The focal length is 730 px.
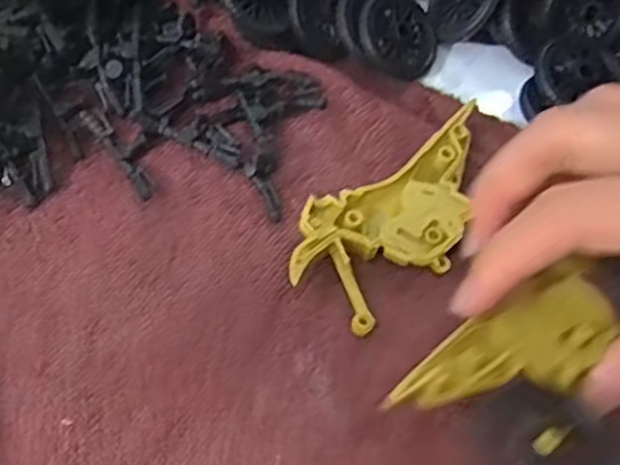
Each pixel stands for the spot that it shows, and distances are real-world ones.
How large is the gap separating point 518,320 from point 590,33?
161 mm

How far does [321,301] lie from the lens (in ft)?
0.902

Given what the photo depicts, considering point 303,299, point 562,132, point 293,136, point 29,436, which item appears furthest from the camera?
point 293,136

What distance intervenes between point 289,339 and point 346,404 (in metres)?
0.032

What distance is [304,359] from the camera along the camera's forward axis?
0.266 m

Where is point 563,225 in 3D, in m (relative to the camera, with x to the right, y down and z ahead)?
(0.068, -0.001, 0.207)

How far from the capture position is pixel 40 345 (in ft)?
0.846

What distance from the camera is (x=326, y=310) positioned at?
27.4 centimetres

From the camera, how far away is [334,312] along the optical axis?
0.896 ft

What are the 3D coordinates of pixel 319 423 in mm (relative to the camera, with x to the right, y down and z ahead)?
(3, 67, 255)

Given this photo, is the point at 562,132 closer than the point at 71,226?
Yes

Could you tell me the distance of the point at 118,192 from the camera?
0.959 ft

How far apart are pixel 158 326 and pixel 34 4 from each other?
0.483 ft

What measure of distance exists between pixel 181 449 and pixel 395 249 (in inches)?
4.21

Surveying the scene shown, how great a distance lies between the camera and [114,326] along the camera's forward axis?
26.5 centimetres

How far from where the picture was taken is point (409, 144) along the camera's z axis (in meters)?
0.307

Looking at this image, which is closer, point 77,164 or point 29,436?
point 29,436

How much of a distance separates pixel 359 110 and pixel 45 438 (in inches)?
6.94

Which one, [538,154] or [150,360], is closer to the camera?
[538,154]

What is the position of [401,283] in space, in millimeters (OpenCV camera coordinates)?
(34, 20, 277)

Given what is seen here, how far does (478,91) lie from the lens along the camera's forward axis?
0.334 meters

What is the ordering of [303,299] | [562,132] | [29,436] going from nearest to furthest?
[562,132] → [29,436] → [303,299]

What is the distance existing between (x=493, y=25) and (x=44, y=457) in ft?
0.831
